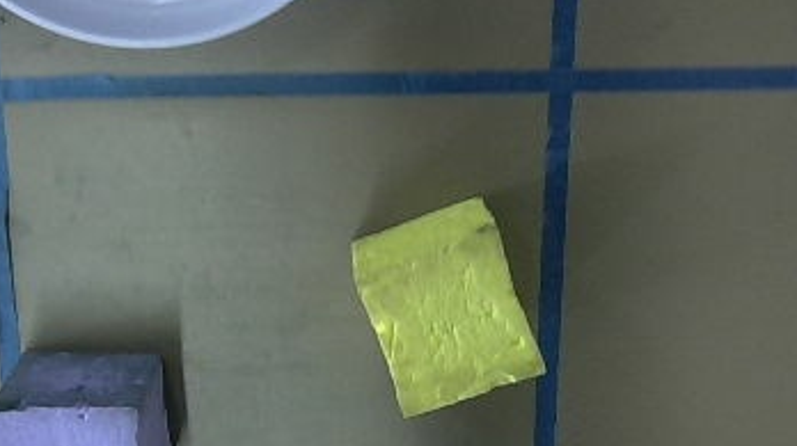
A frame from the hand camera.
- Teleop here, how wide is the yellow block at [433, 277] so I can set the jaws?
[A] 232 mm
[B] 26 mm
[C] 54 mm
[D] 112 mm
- C
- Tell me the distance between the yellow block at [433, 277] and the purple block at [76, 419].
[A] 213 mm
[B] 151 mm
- B
